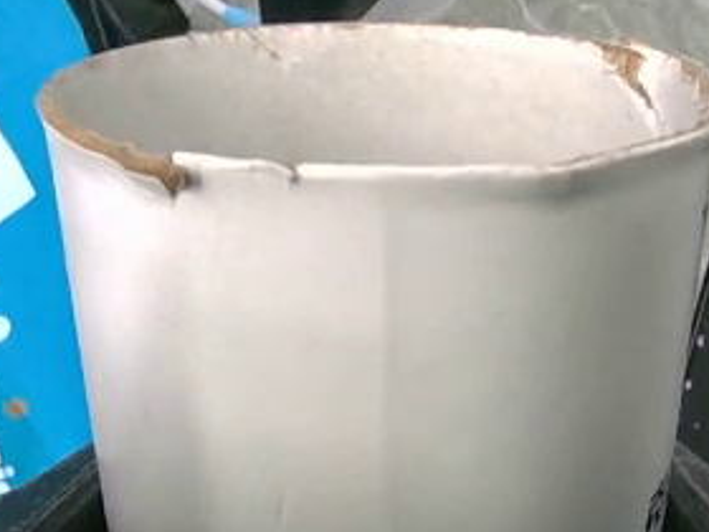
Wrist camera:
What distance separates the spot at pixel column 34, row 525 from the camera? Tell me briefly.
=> Maybe 3.9 inches.
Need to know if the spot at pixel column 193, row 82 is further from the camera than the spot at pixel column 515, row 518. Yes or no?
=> Yes
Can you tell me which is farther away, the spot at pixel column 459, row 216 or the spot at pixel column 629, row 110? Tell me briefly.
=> It's the spot at pixel column 629, row 110.
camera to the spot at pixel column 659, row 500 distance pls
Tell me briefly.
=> 4.0 inches from the camera.
